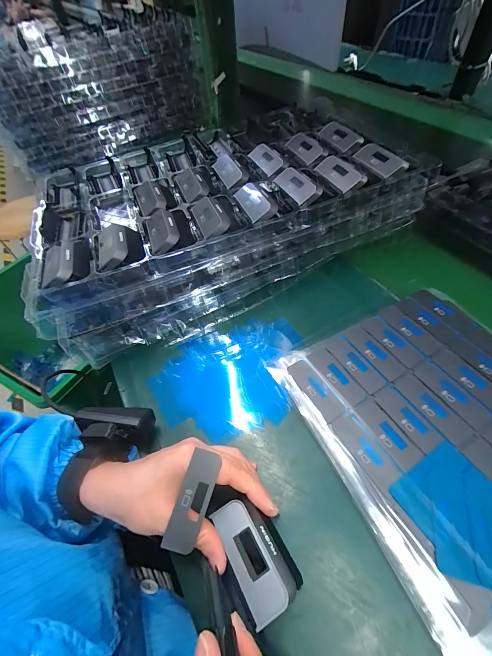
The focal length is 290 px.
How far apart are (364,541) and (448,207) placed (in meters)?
0.484

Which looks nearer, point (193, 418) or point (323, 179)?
point (193, 418)

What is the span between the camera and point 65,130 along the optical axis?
723 mm

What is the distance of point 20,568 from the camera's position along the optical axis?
17.5 cm

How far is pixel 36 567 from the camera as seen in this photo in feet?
0.598

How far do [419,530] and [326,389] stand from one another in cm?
13.1

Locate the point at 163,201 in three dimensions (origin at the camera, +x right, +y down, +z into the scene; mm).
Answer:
(-107, -164, 387)

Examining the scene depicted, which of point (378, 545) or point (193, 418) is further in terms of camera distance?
point (193, 418)

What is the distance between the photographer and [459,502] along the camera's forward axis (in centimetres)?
22.5

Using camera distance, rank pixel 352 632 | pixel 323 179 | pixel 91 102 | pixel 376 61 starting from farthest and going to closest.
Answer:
pixel 376 61 > pixel 91 102 > pixel 323 179 > pixel 352 632

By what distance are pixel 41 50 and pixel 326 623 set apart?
106.2 centimetres

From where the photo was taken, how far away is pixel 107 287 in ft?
1.079

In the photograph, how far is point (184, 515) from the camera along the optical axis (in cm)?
21.6

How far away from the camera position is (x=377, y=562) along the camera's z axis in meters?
0.219

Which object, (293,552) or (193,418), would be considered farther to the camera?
(193,418)

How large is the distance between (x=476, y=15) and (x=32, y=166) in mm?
1146

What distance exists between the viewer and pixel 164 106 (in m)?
0.771

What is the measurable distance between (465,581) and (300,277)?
0.344 meters

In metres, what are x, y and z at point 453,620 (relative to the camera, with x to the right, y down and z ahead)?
(0.139, 0.196, 0.191)

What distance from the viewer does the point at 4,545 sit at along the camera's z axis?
0.585 ft

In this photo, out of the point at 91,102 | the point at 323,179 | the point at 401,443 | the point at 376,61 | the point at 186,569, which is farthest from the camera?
the point at 376,61

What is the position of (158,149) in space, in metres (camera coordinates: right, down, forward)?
(-0.145, -0.295, 0.494)

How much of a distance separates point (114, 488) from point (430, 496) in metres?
0.251
